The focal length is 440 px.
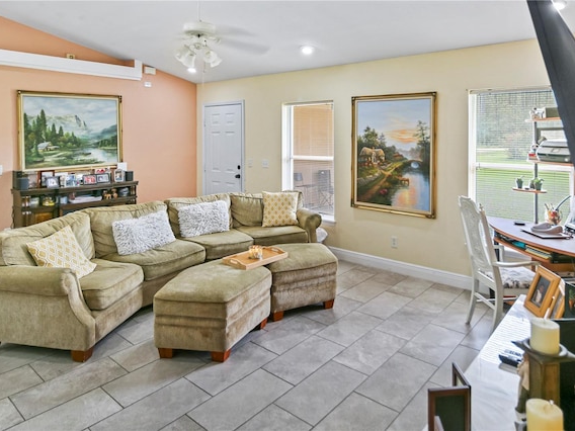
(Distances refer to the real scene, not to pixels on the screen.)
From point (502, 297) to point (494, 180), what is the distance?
1585 mm

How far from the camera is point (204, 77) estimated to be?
6.74 meters

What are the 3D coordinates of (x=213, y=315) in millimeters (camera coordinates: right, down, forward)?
(-509, 682, 3015)

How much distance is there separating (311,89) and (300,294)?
9.81 feet

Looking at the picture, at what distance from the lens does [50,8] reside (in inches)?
186

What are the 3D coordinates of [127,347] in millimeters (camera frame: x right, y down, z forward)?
(-1202, 990, 3299)

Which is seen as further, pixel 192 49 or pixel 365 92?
pixel 365 92

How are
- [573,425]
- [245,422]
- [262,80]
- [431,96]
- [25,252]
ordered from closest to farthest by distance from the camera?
[573,425]
[245,422]
[25,252]
[431,96]
[262,80]

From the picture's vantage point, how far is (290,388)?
2.75 meters

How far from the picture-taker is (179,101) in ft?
23.0

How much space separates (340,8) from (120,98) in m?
3.72

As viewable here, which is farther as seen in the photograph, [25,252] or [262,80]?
[262,80]

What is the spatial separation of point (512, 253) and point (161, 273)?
3.30m

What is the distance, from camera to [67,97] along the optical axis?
18.8ft

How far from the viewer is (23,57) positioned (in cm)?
519

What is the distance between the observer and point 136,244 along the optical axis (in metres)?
4.04

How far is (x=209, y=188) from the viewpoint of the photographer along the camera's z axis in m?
7.29

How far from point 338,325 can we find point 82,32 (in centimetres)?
462

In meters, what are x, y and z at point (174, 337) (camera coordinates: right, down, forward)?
(-0.79, 0.85, 3.09)

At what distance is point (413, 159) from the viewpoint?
488 cm

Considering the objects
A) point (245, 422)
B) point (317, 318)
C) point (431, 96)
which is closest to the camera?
point (245, 422)

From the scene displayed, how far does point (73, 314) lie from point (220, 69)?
13.9 feet
